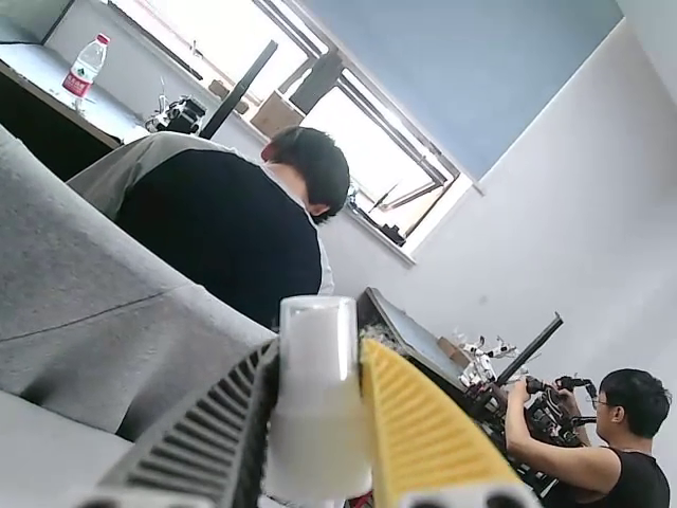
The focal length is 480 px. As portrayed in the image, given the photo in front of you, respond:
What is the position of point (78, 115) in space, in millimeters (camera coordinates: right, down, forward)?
(-652, -352, 1252)

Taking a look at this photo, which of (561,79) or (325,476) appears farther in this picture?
(561,79)

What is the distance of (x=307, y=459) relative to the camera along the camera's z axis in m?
0.11

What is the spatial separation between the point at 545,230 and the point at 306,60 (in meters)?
1.66

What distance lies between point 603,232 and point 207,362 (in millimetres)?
2969

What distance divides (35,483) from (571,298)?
316.9cm

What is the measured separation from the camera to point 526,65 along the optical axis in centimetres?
228.5

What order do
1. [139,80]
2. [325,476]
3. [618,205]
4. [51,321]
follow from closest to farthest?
1. [325,476]
2. [51,321]
3. [139,80]
4. [618,205]

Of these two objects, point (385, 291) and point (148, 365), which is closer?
point (148, 365)

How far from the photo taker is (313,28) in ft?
6.78

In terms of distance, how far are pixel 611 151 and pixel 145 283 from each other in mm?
2867

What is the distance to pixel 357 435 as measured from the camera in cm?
11.0

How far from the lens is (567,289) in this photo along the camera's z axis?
2976 mm

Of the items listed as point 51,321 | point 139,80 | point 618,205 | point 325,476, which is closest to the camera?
point 325,476

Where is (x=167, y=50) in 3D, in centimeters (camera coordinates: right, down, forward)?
(-68.3, -84.8, 203.3)

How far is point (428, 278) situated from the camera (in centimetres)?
276.3

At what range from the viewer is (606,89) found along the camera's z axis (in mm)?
2466

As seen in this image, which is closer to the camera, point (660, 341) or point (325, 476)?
point (325, 476)

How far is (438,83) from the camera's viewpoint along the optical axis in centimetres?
224.3

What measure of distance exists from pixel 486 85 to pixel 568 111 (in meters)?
0.53

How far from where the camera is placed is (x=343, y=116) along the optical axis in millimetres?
2333

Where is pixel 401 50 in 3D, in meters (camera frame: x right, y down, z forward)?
(0.322, -0.896, 2.147)

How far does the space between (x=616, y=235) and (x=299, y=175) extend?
268.9cm
